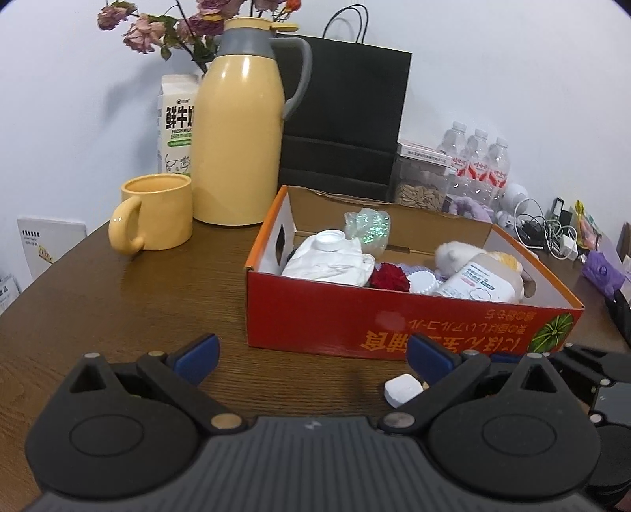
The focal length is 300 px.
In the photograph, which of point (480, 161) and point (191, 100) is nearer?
point (191, 100)

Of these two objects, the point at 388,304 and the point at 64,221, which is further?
the point at 64,221

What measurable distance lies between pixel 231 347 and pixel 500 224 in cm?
72.2

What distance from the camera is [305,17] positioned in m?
0.475

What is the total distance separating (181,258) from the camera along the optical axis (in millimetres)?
332

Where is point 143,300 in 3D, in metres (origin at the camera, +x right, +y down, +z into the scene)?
(-0.167, 0.037, 0.253)

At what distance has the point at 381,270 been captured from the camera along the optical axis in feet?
0.913

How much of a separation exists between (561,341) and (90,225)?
3.577 ft

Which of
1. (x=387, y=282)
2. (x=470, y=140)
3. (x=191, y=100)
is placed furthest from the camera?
(x=470, y=140)

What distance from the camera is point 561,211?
0.624m

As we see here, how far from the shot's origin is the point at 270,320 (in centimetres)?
20.9

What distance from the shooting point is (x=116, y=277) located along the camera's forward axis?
10.82 inches

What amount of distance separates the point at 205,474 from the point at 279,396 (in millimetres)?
158

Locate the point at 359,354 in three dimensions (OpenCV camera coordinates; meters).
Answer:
(0.037, 0.073, 0.225)

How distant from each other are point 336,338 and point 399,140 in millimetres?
547

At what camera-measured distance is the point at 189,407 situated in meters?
0.063

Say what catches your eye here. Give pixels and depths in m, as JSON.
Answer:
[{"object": "wipes pack", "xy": [477, 279], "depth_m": 0.251}, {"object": "black paper bag", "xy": [348, 118], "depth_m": 0.494}, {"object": "red flower", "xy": [389, 275], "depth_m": 0.269}, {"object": "white charger block", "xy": [402, 388], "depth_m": 0.192}, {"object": "yellow mug", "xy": [156, 212], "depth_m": 0.312}, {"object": "red cardboard box", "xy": [336, 326], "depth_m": 0.209}]

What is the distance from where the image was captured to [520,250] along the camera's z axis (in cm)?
33.4
